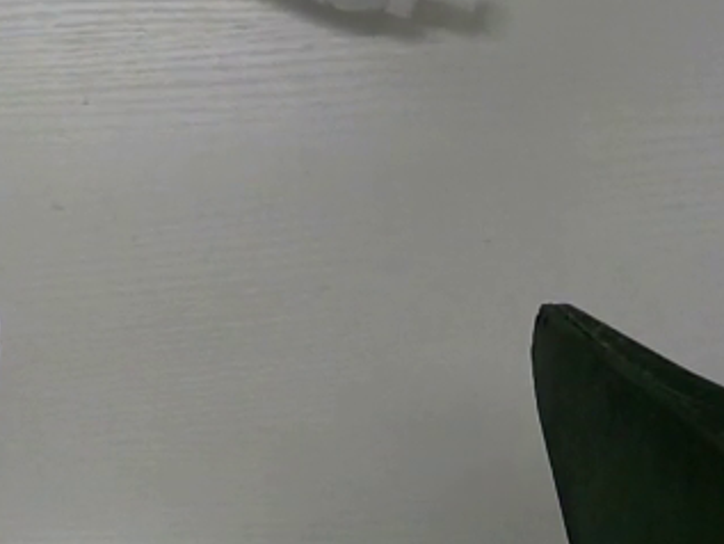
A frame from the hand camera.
Query: How much is the distance from the surface at (270, 325) to the surface at (469, 462) in centimetres? No need to be exact. Number only.
Result: 9
Query: How far does the surface at (608, 426) sit from the surface at (115, 209) in centimetres? No need to be exact. Number only.
Result: 24
Query: What's the range from the camera to the surface at (30, 517) in centimetres? No need to be exact. Number only.
Result: 33
Query: For the surface at (469, 462) and the surface at (608, 426), which is farther from the camera?
Result: surface at (469, 462)
